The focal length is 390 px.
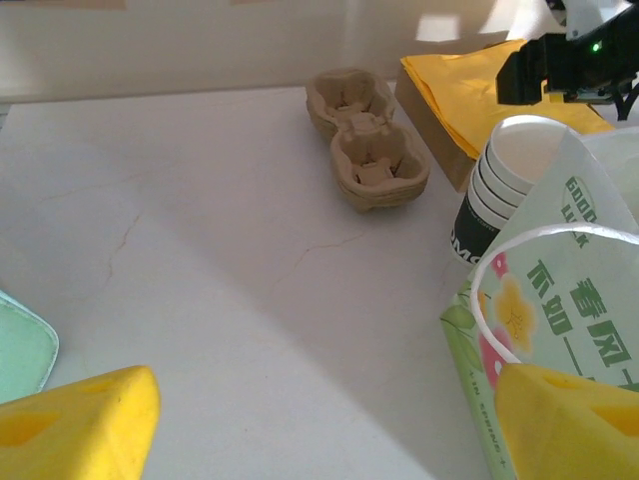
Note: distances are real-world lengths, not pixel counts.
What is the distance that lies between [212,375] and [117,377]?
12.49 inches

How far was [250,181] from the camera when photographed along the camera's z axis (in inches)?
20.02

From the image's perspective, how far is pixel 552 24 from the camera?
616 millimetres

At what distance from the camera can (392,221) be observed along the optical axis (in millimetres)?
481

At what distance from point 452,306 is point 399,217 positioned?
0.143 m

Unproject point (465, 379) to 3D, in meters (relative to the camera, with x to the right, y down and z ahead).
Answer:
(0.138, 0.133, 0.370)

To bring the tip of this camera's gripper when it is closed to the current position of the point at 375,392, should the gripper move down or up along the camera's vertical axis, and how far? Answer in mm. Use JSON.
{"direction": "down", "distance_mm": 112}

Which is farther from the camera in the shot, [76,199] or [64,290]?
[76,199]

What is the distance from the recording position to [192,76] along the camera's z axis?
0.604 metres

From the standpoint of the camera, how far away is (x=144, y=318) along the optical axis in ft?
1.334

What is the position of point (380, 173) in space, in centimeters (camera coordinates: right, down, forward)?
(7.5, -8.1, 48.3)

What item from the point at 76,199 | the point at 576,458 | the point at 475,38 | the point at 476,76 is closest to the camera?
the point at 576,458

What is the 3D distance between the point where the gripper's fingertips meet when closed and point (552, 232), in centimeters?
12.2

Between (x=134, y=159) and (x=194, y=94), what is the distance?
0.148m

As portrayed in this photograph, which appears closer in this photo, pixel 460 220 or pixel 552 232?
pixel 552 232

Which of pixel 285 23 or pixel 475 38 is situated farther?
pixel 475 38

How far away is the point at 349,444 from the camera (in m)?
0.351

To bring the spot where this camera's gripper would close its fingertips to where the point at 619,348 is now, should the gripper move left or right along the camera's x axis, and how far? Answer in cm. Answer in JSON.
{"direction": "right", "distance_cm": 13.8}

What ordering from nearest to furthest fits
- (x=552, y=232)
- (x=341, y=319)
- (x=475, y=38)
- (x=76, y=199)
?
(x=552, y=232), (x=341, y=319), (x=76, y=199), (x=475, y=38)

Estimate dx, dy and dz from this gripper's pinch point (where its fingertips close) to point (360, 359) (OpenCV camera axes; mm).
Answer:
(39, 85, 298)

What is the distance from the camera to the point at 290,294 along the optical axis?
426 millimetres

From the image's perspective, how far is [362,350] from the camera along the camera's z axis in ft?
1.299

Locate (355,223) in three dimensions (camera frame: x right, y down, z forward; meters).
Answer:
(0.043, -0.019, 0.478)

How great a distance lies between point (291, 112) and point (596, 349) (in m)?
0.490

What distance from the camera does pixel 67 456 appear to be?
0.208 feet

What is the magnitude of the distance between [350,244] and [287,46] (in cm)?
33.1

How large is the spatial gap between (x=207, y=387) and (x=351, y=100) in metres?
0.402
